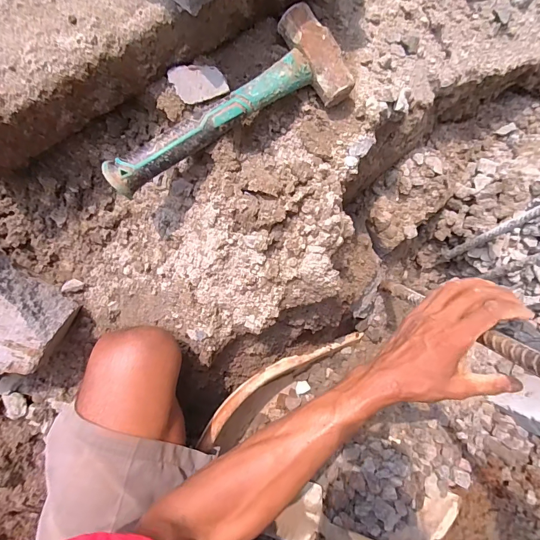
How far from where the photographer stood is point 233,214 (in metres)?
0.411

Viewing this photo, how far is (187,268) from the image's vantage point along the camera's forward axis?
0.450 m

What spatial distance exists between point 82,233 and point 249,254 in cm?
23.5

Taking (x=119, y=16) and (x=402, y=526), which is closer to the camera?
(x=119, y=16)

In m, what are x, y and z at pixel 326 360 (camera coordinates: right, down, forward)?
(0.103, 0.167, 0.653)

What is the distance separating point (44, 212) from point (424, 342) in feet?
1.592

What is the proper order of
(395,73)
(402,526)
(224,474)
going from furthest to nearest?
(402,526), (395,73), (224,474)

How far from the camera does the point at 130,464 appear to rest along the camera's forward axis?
368mm

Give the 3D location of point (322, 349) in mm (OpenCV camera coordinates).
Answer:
(92, 138, 617)

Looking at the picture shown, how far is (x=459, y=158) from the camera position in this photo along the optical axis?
2.019 ft

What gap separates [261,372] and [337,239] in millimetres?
263

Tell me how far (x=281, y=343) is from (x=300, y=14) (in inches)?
16.60

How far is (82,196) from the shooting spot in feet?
1.538

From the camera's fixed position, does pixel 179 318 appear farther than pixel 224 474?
Yes

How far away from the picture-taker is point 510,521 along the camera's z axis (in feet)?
1.707

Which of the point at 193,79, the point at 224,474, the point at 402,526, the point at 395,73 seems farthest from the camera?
the point at 402,526

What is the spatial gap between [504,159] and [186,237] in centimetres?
54.0

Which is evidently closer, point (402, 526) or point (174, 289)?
point (174, 289)

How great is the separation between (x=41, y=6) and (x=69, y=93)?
3.54 inches

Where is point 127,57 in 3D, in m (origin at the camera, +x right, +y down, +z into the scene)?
(-0.142, -0.213, 0.370)

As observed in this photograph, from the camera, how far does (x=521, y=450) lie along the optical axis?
2.014 feet

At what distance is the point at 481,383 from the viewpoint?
1.136 ft

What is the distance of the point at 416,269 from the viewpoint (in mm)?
719
